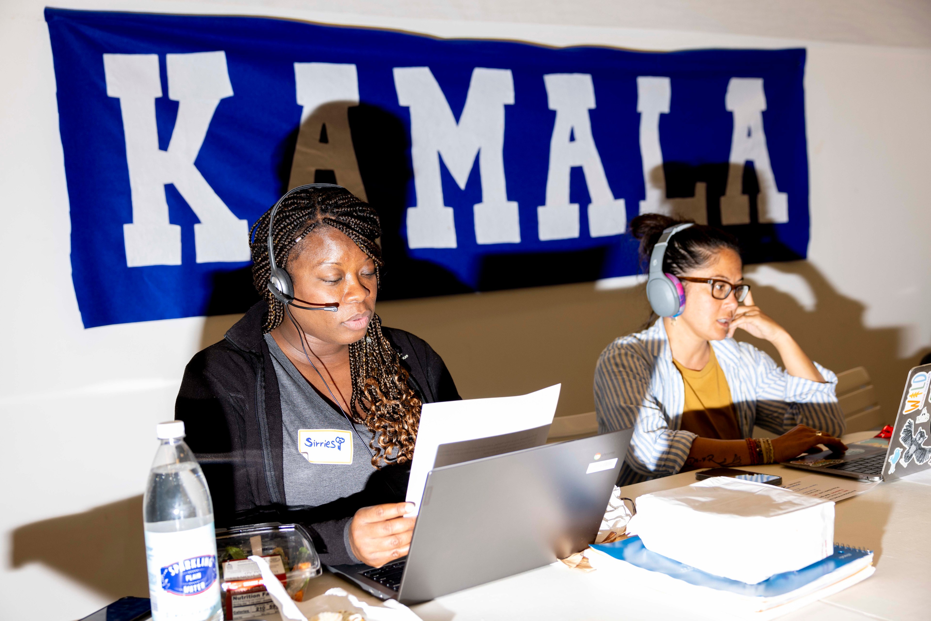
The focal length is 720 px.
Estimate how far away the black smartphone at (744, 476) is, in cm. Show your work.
Opposite edges: (695, 473), (782, 479)
Actual size across the view ≈ 19.4 cm
Apparent size = √((782 − 695)² + (479 − 473)²) = 87 px
Depth = focal length × actual size / apparent size = 720 × 19.4 / 87 = 160.6 cm
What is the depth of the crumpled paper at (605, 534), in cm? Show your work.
Opposite edges: (619, 487), (563, 563)
Actual size across the view ≈ 16.8 cm
Apparent size = √((619 − 563)² + (563 − 487)²) = 94 px
Depth = focal length × actual size / apparent size = 720 × 16.8 / 94 = 128.7 cm
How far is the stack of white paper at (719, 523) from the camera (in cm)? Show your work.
Opposite edges: (636, 502), (833, 552)
Actual size across the view ≈ 28.8 cm
Apparent size = √((833 − 636)² + (552 − 502)²) = 203 px
Depth = focal length × actual size / apparent size = 720 × 28.8 / 203 = 102.1 cm
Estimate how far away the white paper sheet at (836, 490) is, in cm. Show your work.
Opposite edges: (783, 486), (877, 482)
Actual size across the view ≈ 19.6 cm
Apparent size = √((877 − 783)² + (486 − 482)²) = 94 px
Depth = focal length × actual size / apparent size = 720 × 19.6 / 94 = 150.1 cm
